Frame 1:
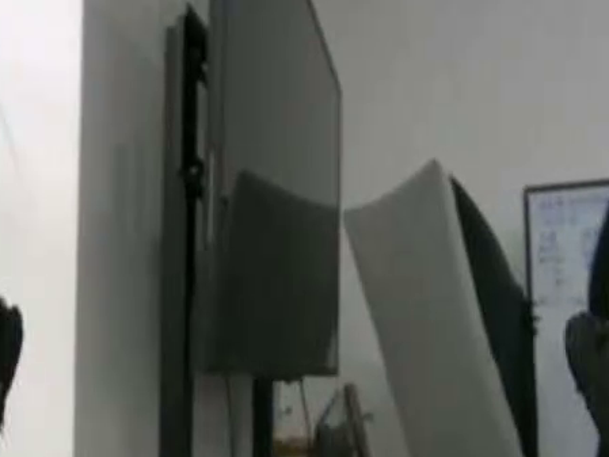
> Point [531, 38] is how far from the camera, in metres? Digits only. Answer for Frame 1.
2.82
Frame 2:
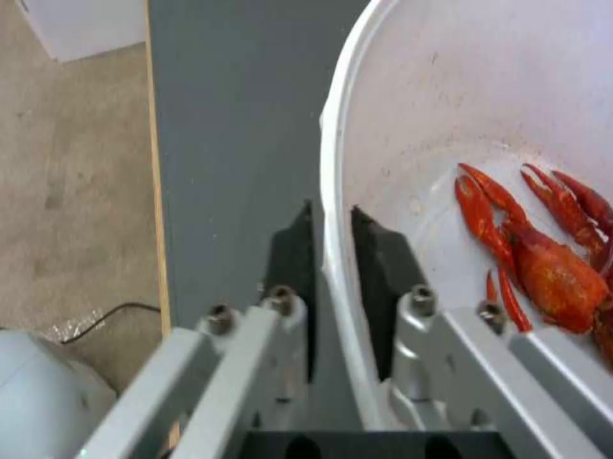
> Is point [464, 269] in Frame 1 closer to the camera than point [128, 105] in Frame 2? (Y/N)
N
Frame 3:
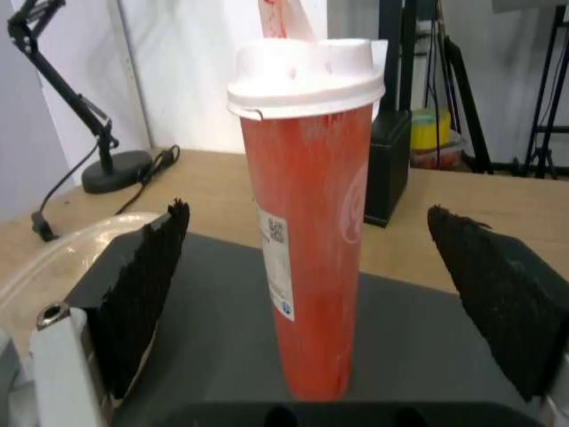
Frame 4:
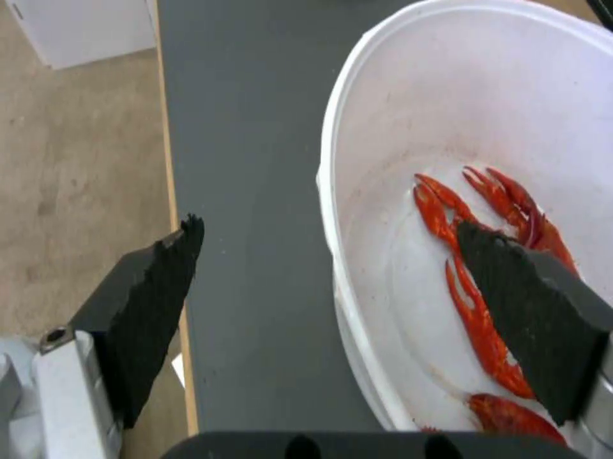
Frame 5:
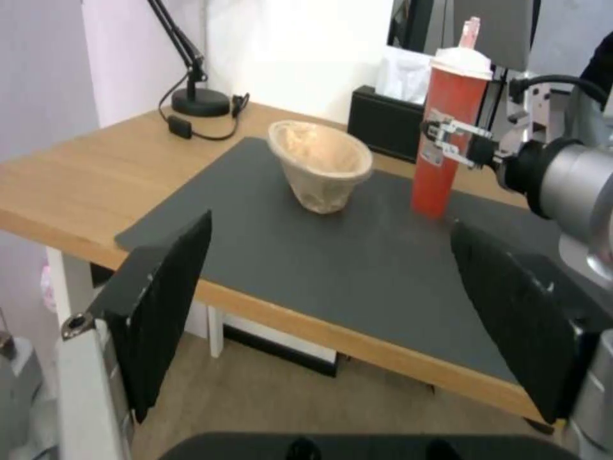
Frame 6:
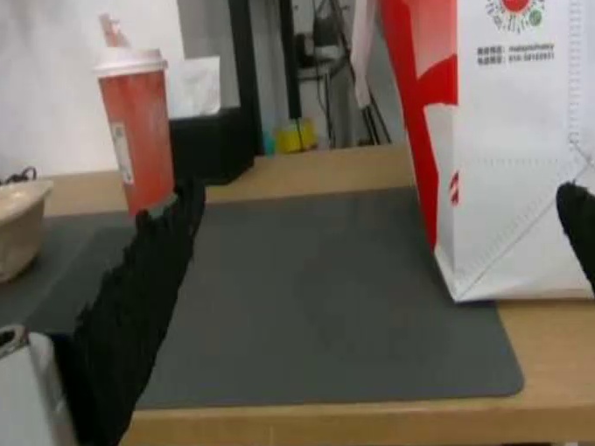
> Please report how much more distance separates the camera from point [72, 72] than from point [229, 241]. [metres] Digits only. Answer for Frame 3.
0.40
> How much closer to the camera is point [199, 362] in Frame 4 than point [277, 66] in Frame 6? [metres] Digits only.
1.35
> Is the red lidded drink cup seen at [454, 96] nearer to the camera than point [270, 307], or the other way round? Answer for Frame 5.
point [270, 307]
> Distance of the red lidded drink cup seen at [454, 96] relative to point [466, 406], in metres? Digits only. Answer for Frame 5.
1.13
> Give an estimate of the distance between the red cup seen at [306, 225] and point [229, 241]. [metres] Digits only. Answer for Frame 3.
0.27
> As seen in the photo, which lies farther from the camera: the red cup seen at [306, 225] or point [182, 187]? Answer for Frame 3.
point [182, 187]
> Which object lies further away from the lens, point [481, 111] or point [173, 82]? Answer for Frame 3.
point [481, 111]
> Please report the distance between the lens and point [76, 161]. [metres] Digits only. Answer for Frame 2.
1.06
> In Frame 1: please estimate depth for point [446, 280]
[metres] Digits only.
1.70
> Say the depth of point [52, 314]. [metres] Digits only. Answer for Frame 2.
0.88
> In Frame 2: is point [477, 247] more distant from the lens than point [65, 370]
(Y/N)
N
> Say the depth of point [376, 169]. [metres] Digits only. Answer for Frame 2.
0.17
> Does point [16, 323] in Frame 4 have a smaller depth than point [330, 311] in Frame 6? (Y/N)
N
